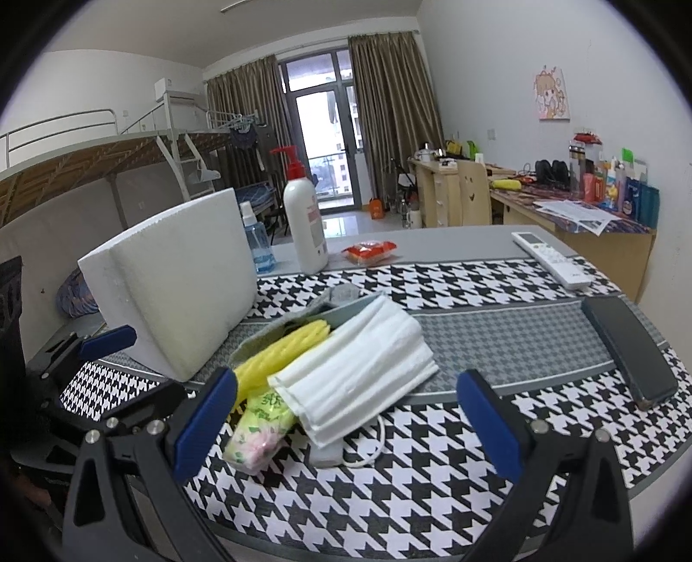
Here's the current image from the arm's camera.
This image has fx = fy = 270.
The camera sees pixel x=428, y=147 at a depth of 302.0 cm.
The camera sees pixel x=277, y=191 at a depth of 368.1 cm.
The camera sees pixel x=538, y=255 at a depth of 33.7 cm.
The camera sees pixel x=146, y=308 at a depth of 19.2 cm.
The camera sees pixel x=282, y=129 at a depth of 328.6 cm.
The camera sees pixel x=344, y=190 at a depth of 394.0 cm.
